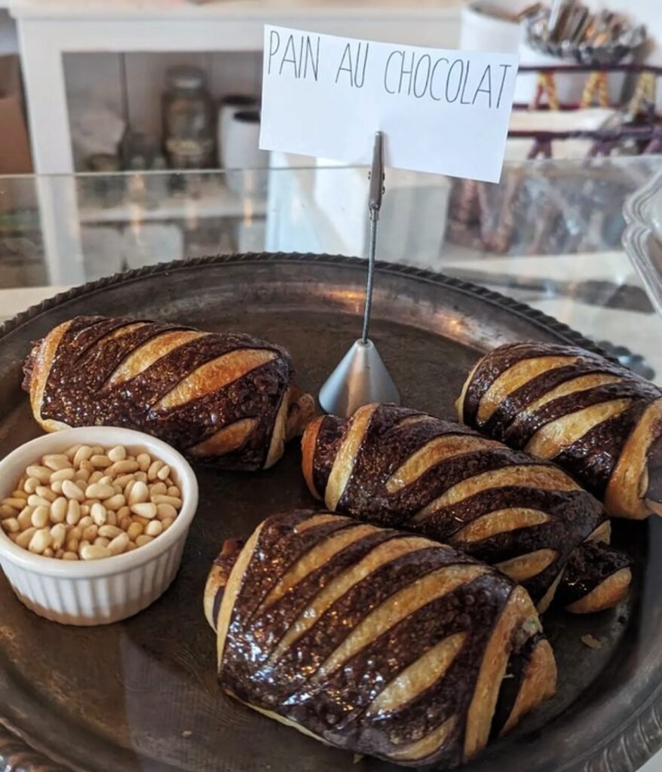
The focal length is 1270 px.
Operator: Can you estimate how long the chocolate striped pastry seen at <467, 500> is? Answer in a sentence.
Robot: It measures roughly 12.4 centimeters.
Operator: Based on this photo, what's the distance between the white paper sign seen at <387, 102> and the chocolate striped pastry seen at <467, 500>? Tell me briefly.
Robot: About 15.6 centimeters, straight-line.
Operator: Depth of the chocolate striped pastry seen at <467, 500> from the viewer? Tell me briefly.
Robot: Close to 44.1 centimeters.
Operator: What's the real length of the white paper sign, longest dimension? Tell me briefly.
Robot: Roughly 9.4 centimeters at its longest.
